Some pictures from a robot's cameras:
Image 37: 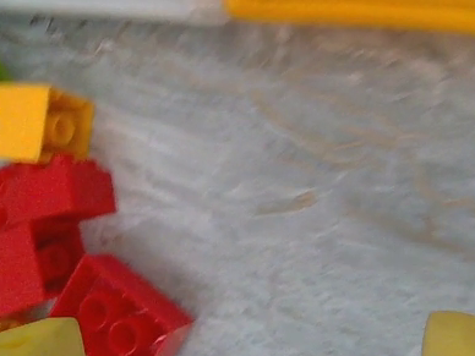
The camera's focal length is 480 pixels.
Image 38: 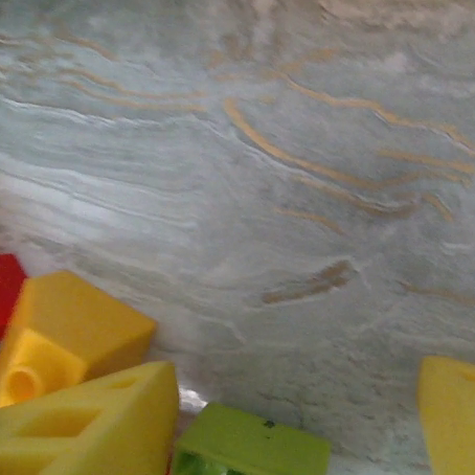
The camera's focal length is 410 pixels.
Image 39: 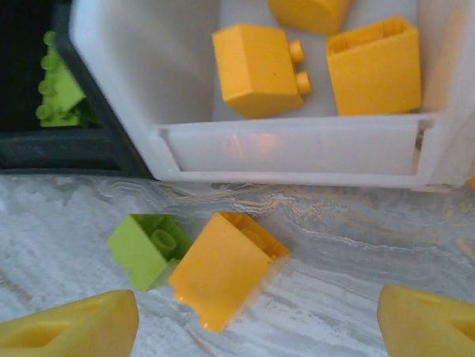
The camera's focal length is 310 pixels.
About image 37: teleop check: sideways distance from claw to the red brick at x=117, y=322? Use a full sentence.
The TCP must translate sideways to align with the red brick at x=117, y=322, by 2.0 in left.
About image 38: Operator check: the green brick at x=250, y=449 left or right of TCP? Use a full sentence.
The green brick at x=250, y=449 is positioned to the gripper's left.
